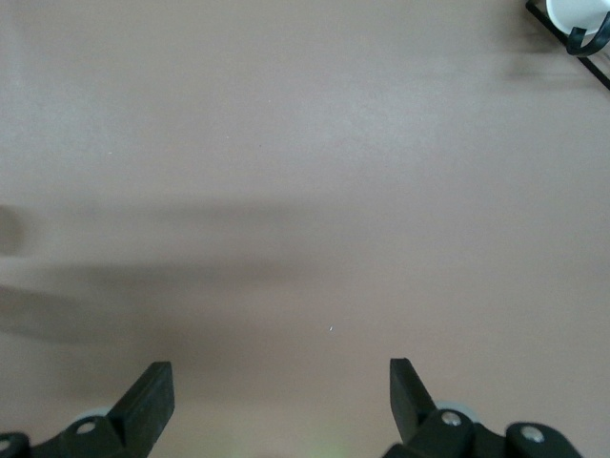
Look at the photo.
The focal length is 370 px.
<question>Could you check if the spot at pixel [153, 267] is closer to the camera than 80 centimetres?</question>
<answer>Yes</answer>
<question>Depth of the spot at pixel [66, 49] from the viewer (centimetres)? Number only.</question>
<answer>52.4</answer>
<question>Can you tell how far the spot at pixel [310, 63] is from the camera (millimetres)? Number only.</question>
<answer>522</answer>
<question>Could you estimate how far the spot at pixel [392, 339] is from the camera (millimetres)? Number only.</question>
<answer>614</answer>
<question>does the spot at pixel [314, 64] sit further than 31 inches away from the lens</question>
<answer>No</answer>
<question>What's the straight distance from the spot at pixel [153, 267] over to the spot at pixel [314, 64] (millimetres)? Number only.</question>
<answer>399</answer>
